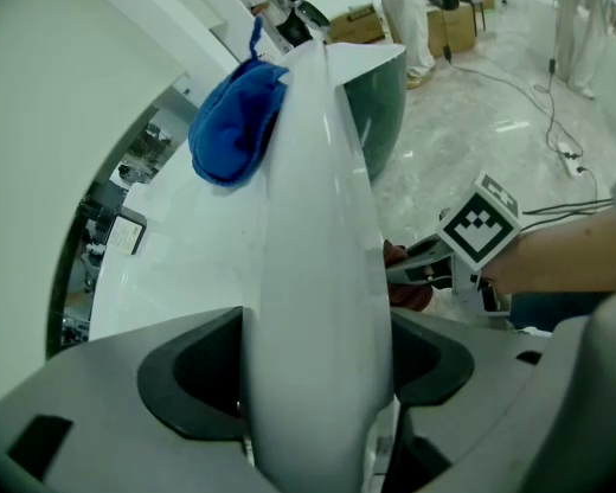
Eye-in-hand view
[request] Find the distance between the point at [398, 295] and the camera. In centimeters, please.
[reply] 25.0
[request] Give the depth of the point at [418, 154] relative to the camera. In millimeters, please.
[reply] 775
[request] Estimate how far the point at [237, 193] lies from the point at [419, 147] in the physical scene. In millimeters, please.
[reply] 1055
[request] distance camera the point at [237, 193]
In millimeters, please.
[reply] 113
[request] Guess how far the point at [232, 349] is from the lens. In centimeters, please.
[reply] 6.9
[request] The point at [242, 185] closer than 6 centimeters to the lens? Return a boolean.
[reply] False
